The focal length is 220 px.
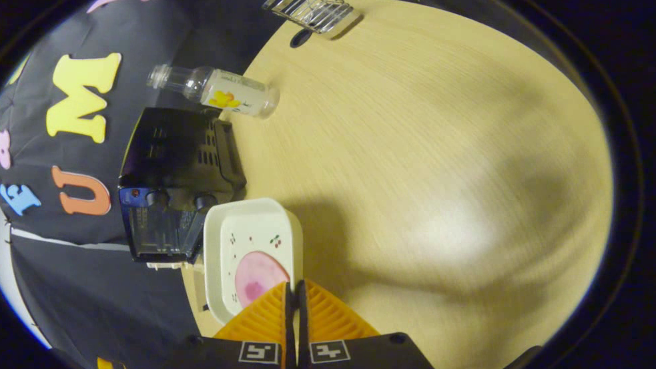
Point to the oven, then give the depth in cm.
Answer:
[177,169], 23.1 cm

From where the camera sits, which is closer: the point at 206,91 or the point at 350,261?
the point at 350,261

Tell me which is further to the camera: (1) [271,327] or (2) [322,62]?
(2) [322,62]

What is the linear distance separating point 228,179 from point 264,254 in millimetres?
163

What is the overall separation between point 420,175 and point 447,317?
0.386ft

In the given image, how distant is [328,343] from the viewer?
6.0 centimetres

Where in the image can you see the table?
(430, 175)

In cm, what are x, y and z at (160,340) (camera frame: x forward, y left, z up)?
(59.8, 92.3, -103.1)

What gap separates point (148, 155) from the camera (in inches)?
8.31

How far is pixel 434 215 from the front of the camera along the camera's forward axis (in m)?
0.132

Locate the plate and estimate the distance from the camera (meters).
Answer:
(253, 248), 0.177 meters

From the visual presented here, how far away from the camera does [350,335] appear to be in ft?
0.237

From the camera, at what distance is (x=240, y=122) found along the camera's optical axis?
1.167ft

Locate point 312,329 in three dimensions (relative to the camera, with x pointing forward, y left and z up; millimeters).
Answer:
(76, 4, -75)

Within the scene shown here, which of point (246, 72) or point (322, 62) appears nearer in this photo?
point (322, 62)

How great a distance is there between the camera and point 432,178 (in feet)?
0.451

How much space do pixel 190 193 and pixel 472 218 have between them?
0.992 feet

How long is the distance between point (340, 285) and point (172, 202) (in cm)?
23.8

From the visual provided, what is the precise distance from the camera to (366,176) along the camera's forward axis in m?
0.173

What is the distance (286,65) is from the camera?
0.279m
